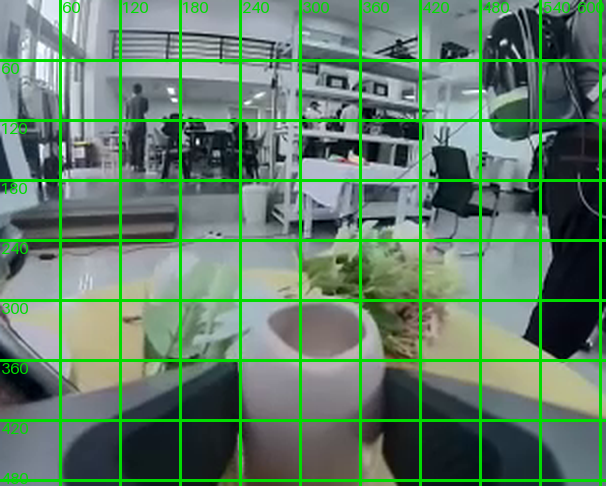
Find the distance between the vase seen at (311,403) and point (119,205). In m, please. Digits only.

3.35

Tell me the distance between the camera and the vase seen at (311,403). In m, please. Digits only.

0.08

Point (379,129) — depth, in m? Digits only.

3.20

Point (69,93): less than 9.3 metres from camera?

yep

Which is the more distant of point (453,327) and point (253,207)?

point (253,207)

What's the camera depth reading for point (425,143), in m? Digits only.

3.57

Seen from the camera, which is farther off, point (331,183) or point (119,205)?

point (119,205)

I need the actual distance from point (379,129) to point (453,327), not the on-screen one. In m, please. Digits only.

3.25

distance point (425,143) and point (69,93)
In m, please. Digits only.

6.61

